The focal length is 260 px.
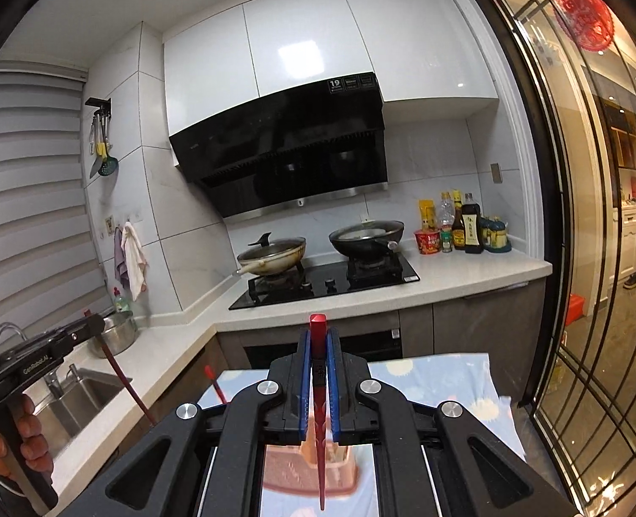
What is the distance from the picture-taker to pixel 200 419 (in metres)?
0.057

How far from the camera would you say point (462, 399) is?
40.7 cm

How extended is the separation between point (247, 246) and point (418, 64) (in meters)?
1.267

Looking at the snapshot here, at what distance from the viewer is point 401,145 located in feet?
4.032

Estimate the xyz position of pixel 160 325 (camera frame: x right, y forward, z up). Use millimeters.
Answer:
(-694, 975, -283)

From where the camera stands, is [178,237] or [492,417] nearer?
[492,417]

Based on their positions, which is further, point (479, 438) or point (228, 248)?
point (228, 248)

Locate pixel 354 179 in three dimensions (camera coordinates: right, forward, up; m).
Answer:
(0.172, 1.213, 0.381)

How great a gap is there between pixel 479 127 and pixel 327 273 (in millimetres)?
1075

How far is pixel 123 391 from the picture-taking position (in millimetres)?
515

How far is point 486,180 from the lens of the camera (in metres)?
1.118

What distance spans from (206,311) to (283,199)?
655mm

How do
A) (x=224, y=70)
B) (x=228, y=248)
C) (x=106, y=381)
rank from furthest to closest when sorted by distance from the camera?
(x=228, y=248)
(x=224, y=70)
(x=106, y=381)

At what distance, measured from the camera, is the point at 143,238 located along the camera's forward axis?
892 mm

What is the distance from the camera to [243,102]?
0.892 metres

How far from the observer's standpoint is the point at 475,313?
2.607 ft

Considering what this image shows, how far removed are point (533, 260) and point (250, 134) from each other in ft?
4.054

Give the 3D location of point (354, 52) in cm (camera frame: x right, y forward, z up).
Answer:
(13.9, 79.0, 81.1)

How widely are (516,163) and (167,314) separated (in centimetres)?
158.4

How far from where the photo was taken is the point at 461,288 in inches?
30.31

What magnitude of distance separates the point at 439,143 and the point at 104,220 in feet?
5.593

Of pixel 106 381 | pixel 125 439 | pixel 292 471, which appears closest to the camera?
pixel 292 471

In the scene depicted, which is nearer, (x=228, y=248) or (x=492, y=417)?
(x=492, y=417)
